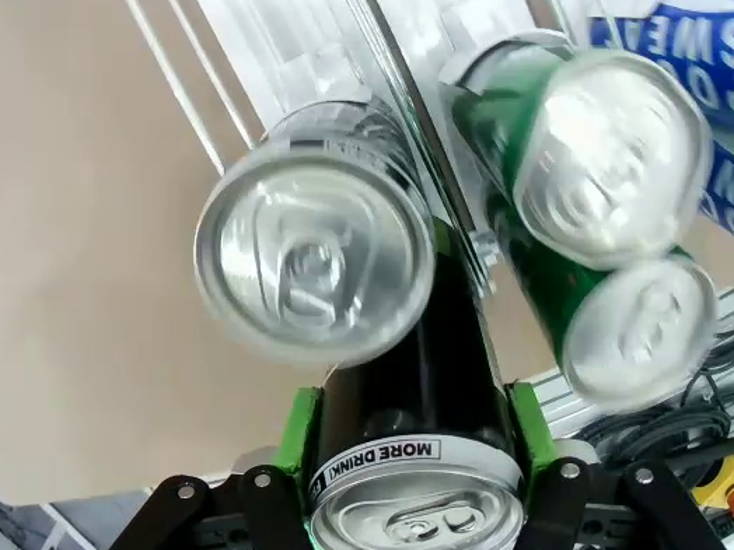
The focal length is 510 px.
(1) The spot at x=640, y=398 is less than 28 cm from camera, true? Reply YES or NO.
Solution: YES
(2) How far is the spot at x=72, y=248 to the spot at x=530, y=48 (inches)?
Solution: ~10.6 in
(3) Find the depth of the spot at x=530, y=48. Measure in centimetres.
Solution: ~13.9 cm
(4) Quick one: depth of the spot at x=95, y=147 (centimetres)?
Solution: ~24.3 cm
